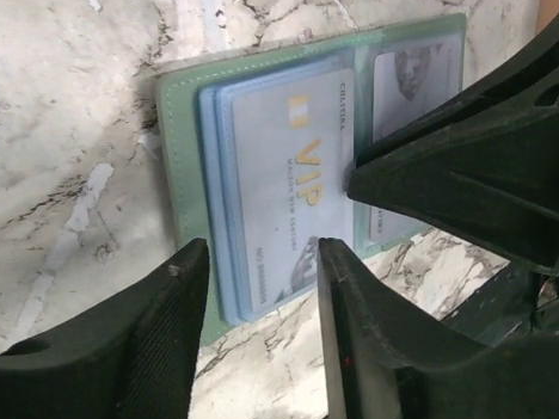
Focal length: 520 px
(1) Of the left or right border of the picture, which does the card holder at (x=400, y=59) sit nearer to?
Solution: Right.
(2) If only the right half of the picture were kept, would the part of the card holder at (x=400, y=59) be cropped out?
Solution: No.
